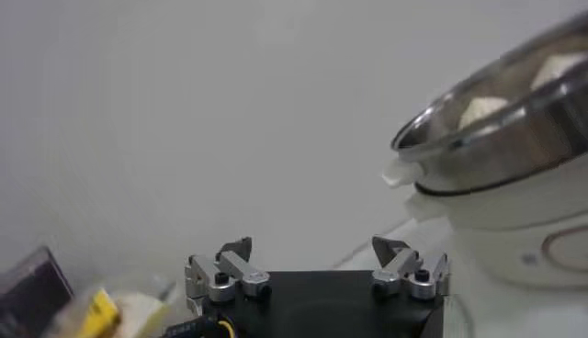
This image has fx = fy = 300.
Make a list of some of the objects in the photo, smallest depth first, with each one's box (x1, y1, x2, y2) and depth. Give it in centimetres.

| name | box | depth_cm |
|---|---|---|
| white electric steamer pot | [383, 13, 588, 287] | 30.1 |
| clear plastic bag | [43, 273, 179, 338] | 47.6 |

